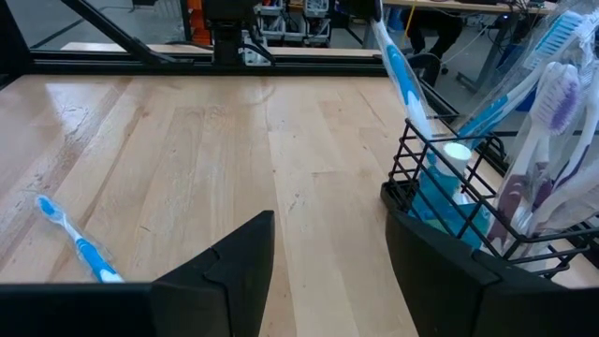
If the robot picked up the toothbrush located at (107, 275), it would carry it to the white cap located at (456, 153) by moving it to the right in the frame.
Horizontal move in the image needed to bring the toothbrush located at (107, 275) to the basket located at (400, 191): right.
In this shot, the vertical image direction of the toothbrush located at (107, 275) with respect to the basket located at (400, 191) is down.
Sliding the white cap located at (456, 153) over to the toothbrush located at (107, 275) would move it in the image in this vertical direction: down.
